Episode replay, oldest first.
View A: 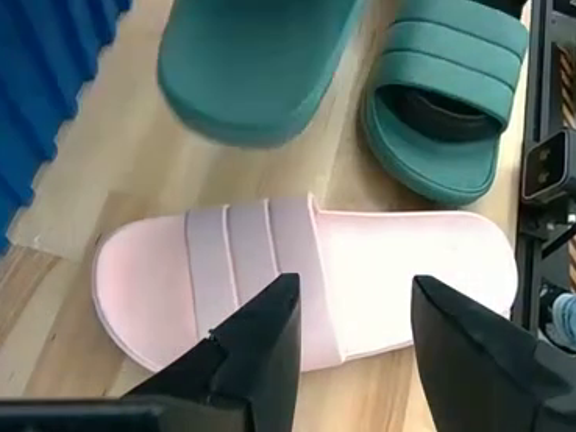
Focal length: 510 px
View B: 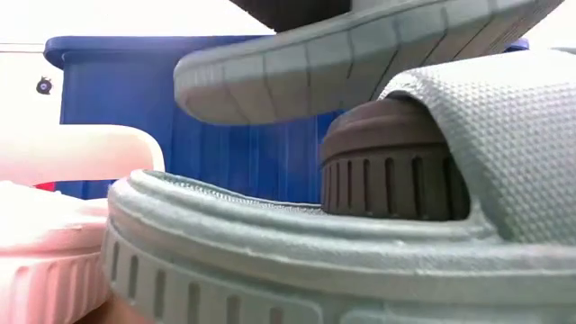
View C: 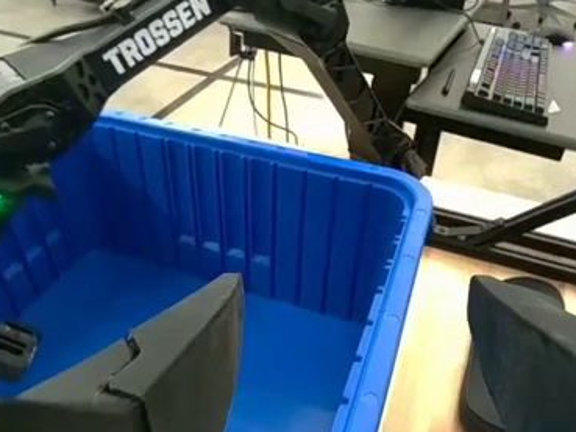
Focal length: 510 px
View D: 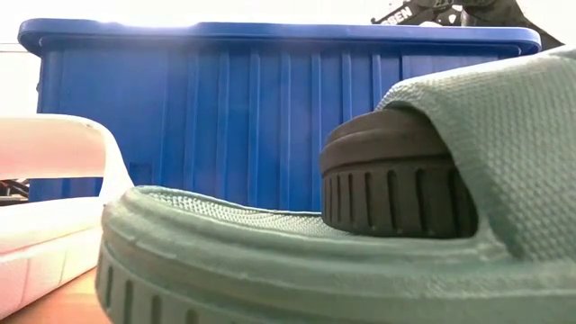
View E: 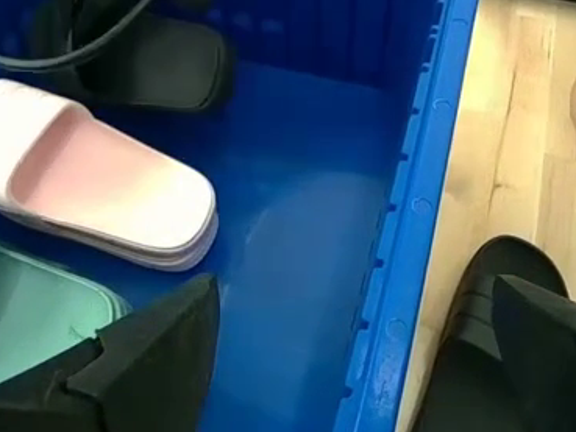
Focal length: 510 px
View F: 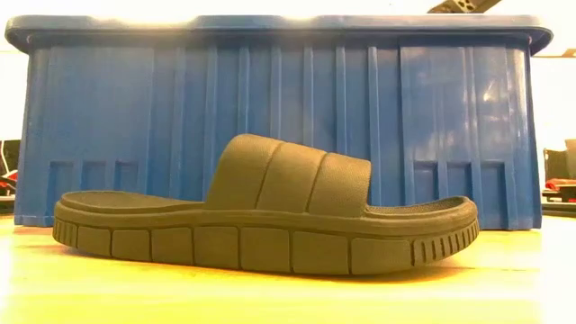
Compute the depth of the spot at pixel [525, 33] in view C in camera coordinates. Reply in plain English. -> Around 1.209 metres.
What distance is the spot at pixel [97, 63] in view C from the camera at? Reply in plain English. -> Approximately 0.365 metres.
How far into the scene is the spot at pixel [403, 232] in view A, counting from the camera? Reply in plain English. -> Depth: 0.312 metres.
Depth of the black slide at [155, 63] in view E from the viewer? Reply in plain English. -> 0.424 metres from the camera.
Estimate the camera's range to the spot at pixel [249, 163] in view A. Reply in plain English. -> About 0.341 metres.
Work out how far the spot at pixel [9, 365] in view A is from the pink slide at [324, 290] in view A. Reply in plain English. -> Looks like 0.174 metres.
